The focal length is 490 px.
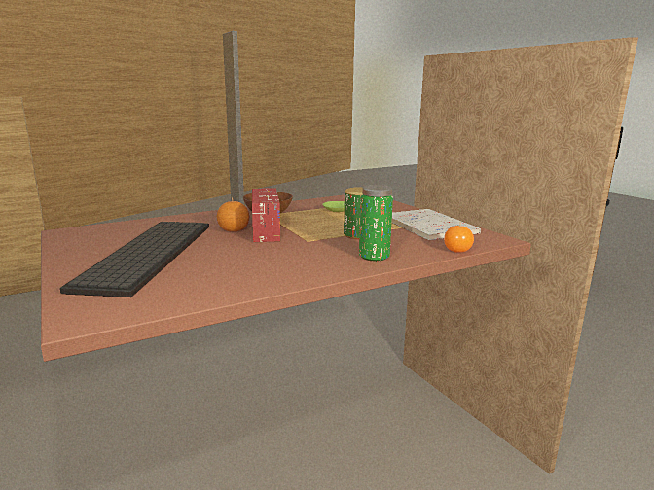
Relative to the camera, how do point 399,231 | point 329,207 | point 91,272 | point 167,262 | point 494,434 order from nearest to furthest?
point 91,272 < point 167,262 < point 399,231 < point 329,207 < point 494,434

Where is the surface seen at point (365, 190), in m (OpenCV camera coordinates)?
(0.075, -0.108, 0.961)

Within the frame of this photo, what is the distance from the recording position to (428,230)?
115.9cm

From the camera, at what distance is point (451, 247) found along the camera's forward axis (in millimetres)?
1041

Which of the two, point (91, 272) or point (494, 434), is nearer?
point (91, 272)

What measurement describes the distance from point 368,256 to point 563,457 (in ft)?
3.357

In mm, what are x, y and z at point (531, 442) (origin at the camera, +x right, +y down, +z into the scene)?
(604, 586, 1484)

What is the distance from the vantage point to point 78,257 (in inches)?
39.13

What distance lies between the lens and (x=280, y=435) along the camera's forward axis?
1.558 meters

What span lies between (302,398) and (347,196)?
0.929 meters

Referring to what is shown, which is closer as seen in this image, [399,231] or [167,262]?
[167,262]

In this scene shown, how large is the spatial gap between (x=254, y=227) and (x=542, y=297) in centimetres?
82.7

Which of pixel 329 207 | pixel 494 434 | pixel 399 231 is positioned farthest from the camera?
pixel 494 434

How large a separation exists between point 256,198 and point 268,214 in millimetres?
61

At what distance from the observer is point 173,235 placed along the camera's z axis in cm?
109.1

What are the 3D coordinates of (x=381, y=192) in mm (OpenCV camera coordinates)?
(104, -103, 949)

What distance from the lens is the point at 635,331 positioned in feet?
7.567

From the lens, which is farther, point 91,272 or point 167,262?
point 167,262

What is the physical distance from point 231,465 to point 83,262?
2.628 feet

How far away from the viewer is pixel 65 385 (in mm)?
1773

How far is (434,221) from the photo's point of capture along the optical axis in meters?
1.243

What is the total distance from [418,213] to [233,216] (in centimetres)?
50.1

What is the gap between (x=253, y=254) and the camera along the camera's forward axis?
3.371 feet
